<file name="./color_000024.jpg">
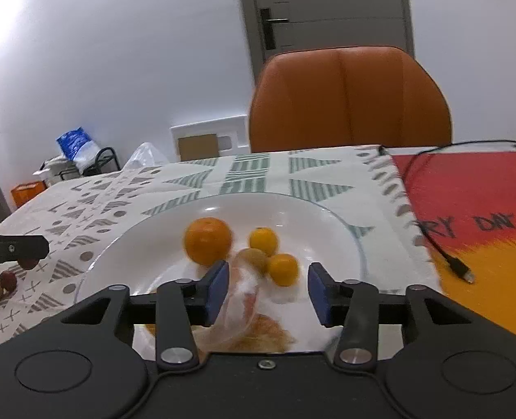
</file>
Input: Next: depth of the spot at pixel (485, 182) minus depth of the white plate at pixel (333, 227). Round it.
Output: 3 inches
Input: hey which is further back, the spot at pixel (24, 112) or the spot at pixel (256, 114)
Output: the spot at pixel (24, 112)
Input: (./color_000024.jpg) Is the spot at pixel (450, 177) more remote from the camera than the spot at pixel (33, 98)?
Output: no
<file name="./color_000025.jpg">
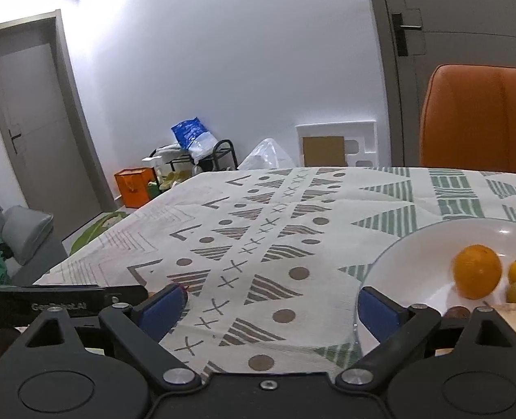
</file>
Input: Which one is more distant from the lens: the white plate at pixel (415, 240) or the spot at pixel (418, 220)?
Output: the spot at pixel (418, 220)
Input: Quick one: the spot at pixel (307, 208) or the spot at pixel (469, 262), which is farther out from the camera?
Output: the spot at pixel (307, 208)
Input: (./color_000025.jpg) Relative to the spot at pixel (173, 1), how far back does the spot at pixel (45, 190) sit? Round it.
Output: 20 inches
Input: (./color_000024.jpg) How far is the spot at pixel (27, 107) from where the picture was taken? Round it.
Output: 71 inches
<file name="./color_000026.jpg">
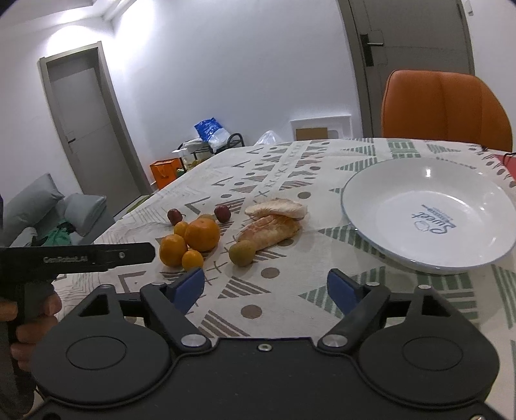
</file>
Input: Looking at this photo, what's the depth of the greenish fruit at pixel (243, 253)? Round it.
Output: 10 inches
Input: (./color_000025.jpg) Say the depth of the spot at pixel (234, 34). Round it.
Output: 64 inches
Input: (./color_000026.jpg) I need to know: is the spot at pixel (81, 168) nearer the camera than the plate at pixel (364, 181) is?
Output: no
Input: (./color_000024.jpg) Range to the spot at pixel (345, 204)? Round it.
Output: 12 inches
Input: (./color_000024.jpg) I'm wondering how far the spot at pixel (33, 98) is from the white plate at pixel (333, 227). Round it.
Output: 99 inches
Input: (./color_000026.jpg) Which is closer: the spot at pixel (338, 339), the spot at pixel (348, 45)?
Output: the spot at pixel (338, 339)
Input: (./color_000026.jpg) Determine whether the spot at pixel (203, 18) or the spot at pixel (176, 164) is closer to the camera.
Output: the spot at pixel (203, 18)
